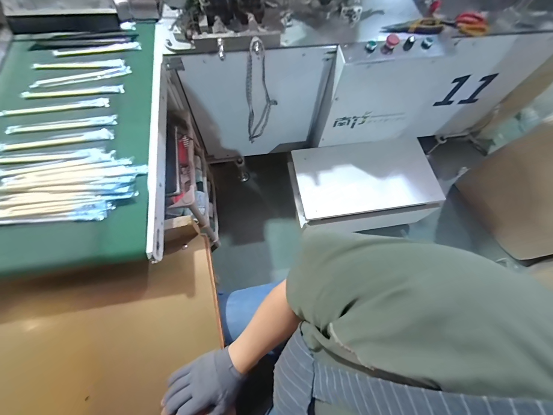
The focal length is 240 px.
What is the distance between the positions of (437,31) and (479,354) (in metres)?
0.933

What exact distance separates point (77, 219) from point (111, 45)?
504 mm

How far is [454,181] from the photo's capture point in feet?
4.086

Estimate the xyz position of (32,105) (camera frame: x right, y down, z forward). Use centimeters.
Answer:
(-55.9, -23.3, 53.8)

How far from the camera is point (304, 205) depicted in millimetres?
907

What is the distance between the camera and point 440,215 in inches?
45.38

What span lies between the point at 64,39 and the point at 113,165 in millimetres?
459

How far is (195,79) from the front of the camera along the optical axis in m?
0.722

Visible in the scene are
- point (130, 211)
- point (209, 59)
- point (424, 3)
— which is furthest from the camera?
point (424, 3)

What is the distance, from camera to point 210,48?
639 mm

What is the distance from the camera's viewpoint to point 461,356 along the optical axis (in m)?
0.127

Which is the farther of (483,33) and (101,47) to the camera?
(483,33)

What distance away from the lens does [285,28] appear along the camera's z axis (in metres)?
0.701

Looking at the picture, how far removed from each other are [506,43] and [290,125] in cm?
75.2

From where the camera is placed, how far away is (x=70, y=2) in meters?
0.586

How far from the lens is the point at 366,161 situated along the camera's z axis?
1.010 metres

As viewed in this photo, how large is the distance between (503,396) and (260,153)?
1.067m

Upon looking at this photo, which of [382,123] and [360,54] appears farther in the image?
[382,123]

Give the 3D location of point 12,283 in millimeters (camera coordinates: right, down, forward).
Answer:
(-604, 175, 537)

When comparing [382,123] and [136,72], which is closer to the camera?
[136,72]

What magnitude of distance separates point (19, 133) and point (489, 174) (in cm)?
177.5

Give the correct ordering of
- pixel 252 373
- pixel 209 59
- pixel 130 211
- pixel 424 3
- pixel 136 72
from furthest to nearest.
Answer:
pixel 424 3
pixel 209 59
pixel 136 72
pixel 252 373
pixel 130 211

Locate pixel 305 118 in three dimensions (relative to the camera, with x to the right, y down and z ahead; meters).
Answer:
(0.124, -0.374, 0.989)
